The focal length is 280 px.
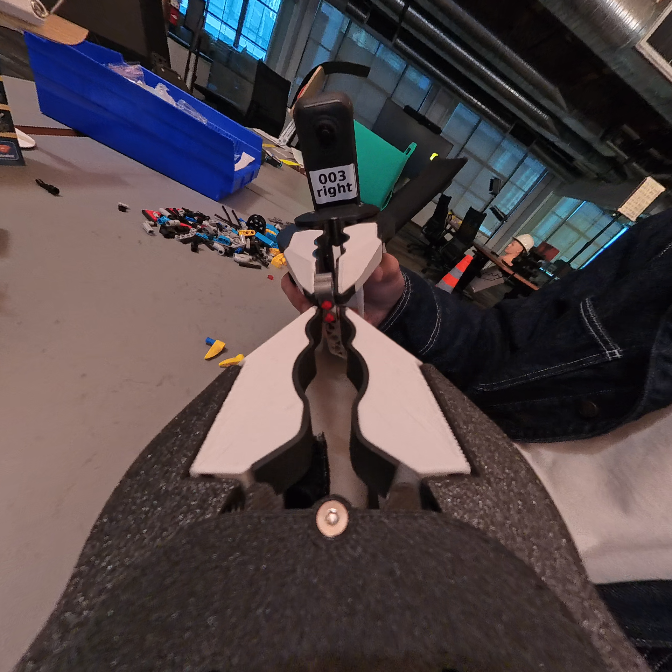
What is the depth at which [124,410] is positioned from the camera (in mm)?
176

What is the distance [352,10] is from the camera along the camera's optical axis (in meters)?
4.727

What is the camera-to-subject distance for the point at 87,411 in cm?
16.6

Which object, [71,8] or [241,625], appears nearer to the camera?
[241,625]

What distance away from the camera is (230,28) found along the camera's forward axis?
15.705ft

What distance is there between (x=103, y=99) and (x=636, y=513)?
2.529 ft

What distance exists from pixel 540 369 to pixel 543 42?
5.429 meters

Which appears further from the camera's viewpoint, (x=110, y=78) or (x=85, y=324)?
(x=110, y=78)

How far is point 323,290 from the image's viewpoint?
0.443ft

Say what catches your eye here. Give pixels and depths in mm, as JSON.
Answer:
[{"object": "blue bin", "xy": [138, 112], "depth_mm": 414}, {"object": "table", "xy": [91, 327], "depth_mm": 206}, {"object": "yellow wedges", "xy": [214, 350], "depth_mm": 237}]

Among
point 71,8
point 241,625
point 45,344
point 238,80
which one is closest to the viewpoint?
point 241,625

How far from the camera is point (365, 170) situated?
129.8cm

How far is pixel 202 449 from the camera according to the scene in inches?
2.66

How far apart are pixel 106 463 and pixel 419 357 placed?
324 mm

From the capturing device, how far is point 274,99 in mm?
2965

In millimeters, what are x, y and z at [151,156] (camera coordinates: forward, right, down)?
(451, -296, -287)

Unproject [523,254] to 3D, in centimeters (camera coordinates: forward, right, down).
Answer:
(330.0, 219.8, -94.8)

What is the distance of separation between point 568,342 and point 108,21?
65.1 centimetres
